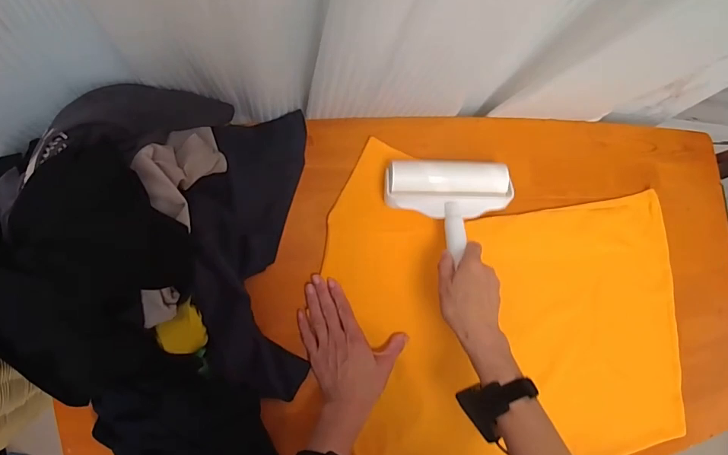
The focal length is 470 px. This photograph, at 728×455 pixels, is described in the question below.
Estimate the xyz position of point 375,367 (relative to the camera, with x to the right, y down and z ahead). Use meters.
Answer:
(0.011, 0.170, 0.557)

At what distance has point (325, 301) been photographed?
1.951ft

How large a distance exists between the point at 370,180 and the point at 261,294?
0.209 metres

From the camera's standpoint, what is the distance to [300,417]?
0.581 m

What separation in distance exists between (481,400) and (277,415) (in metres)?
0.273

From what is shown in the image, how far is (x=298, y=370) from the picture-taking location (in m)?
0.581

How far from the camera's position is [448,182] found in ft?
1.989

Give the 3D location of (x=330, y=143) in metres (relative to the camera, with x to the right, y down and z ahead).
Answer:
(-0.048, -0.115, 0.641)

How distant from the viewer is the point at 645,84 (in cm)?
58.3

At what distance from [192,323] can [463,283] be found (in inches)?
12.59

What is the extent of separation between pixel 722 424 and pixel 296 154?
2.872ft

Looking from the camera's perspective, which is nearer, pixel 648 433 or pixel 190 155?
pixel 190 155

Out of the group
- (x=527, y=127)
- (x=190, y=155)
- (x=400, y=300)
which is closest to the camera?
(x=190, y=155)

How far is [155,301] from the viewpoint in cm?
47.5

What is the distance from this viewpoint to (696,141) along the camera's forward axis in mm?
707

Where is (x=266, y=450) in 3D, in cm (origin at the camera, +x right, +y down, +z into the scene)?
(-13.5, 27.9, 54.4)

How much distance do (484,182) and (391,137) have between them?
0.147 m

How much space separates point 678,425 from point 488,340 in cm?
47.1

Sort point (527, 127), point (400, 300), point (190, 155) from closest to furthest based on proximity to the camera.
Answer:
1. point (190, 155)
2. point (400, 300)
3. point (527, 127)

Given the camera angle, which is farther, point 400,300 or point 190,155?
point 400,300

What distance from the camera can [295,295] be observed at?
0.604 metres

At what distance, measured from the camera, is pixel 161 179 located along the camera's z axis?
0.470m
